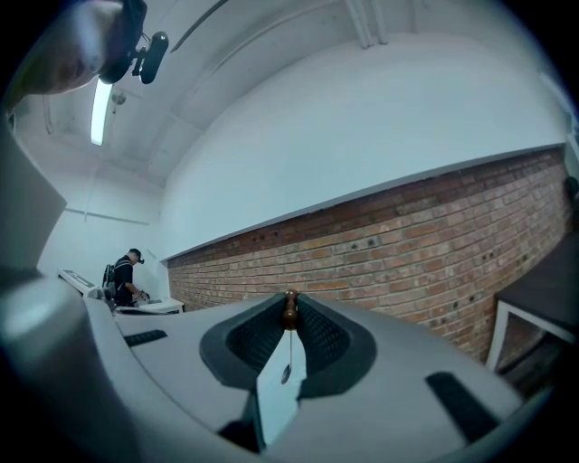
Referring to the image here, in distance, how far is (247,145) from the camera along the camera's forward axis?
92.9cm

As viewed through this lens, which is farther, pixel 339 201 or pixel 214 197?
pixel 214 197

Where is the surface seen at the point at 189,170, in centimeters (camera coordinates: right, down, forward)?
(-136.1, -79.6, 151.1)

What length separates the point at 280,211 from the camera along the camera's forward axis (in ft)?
2.30

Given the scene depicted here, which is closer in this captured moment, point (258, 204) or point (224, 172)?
point (258, 204)

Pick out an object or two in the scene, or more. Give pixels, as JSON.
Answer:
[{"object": "person", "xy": [122, 280]}, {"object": "spoon", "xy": [286, 375]}]

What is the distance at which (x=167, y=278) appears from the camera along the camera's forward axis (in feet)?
6.28

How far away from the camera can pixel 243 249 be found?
997 mm

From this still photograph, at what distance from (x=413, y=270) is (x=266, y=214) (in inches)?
31.16

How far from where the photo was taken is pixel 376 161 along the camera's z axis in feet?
1.63

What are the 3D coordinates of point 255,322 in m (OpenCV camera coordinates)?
(-0.019, 0.050, 0.064)

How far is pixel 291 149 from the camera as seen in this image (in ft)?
2.36

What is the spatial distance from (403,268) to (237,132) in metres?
1.55

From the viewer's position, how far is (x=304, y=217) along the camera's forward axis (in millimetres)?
787

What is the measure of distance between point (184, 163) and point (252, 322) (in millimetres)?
2616

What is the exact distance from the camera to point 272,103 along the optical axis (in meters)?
0.88

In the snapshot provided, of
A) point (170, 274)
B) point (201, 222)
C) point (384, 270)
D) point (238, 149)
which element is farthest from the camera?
point (170, 274)

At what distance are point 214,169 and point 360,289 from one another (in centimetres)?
145.2
